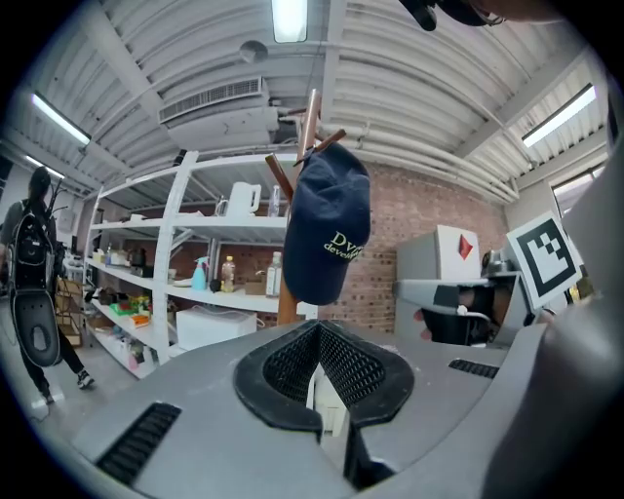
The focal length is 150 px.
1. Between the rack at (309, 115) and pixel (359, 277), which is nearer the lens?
The rack at (309, 115) is closer to the camera.
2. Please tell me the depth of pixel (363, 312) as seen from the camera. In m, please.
Approximately 1.30 metres.
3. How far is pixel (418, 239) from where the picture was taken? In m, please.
1.01 metres from the camera.
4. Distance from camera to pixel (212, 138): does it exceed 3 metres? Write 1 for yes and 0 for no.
0
